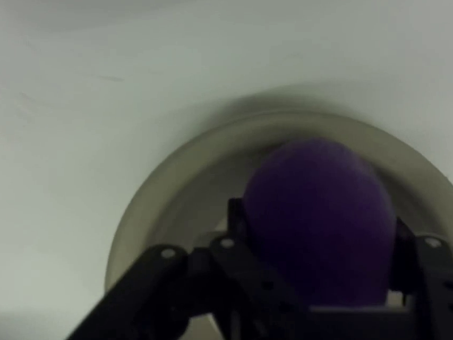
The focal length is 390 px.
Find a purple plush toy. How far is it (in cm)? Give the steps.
Pixel: (319, 212)
Opposite edges: (248, 222), (395, 222)
Apparent size = 395 − 248 = 147 px
Actual size ≈ 5.0 cm
Distance from the camera = focal length × actual size ÷ apparent size = 390 × 5.0 ÷ 147 = 13.3 cm
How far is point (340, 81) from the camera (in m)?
0.175
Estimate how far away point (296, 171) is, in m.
0.139
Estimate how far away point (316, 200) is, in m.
0.130
